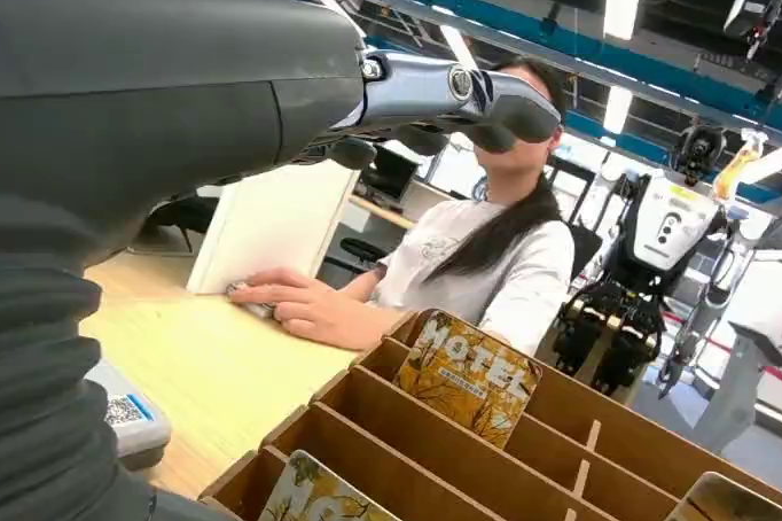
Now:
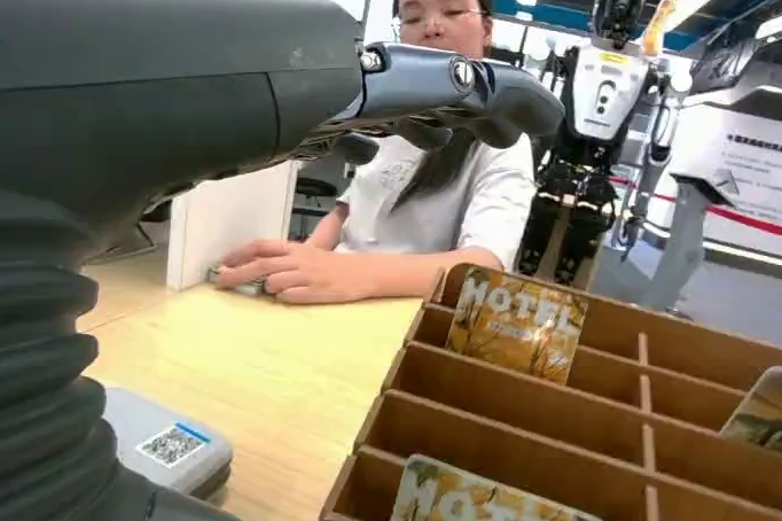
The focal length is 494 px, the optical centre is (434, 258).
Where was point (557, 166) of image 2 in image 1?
[608, 286]
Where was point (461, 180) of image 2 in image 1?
[498, 268]
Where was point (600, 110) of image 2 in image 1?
[661, 240]
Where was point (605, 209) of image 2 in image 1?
[651, 340]
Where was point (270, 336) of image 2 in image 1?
[260, 356]
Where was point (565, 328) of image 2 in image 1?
[515, 392]
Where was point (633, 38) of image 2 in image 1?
[707, 179]
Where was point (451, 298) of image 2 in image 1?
[413, 339]
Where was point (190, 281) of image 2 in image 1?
[209, 289]
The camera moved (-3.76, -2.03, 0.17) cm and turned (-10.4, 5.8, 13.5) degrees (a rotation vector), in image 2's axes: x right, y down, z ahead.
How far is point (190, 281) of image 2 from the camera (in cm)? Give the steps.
Match in image 1: (209, 289)
Lens distortion: small
Without the rotation = (209, 289) rotated by (10.4, -5.8, -13.5) degrees = (151, 260)
Disparity in x = 151 - 190 = -39 px
Pixels from centre = 151 - 434 = -283 px
Depth = (focal length * move right - pixels from centre * move ahead) / disparity = (494 * (-3.76) - (-283) * 0.17) / (-39) = (-1857.44 - (-48.11)) / (-39) = -1809.33 / (-39) = 46.4 cm
